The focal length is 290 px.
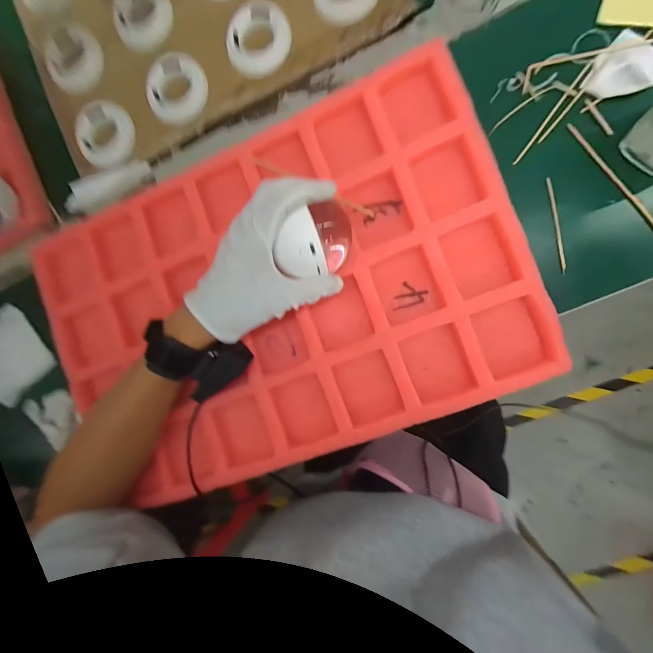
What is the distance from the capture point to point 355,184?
0.284m

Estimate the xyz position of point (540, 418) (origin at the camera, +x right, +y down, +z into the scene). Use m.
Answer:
(0.694, 0.299, 0.934)

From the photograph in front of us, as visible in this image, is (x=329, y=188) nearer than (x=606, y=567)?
Yes

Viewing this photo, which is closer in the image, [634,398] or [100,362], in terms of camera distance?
[100,362]

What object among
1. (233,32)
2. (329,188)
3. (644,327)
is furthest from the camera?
(644,327)

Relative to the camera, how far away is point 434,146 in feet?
0.874

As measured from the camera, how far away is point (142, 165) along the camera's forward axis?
1.073ft

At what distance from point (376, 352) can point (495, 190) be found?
182 mm

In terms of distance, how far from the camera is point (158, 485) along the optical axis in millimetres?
303

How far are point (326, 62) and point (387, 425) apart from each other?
1.279 ft

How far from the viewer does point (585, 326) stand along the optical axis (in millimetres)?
890

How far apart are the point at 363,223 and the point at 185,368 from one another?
222 mm

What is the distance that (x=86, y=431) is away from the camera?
25.1 centimetres

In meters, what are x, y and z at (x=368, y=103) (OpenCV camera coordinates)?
(0.040, -0.215, 0.278)

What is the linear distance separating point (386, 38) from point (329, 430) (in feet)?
1.362

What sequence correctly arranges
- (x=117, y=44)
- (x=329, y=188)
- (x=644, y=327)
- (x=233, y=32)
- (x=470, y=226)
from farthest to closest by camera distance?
(x=644, y=327) → (x=117, y=44) → (x=233, y=32) → (x=470, y=226) → (x=329, y=188)

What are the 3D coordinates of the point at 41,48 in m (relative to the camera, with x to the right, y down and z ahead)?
(-0.340, -0.331, 0.344)

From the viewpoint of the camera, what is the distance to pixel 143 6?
0.327 m

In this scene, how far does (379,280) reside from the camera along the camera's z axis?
11.15 inches

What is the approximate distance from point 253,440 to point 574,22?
0.519 meters

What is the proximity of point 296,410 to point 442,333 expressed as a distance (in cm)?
16.5

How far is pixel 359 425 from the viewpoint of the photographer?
28.5 cm

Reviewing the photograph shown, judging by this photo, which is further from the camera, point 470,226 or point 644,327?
point 644,327
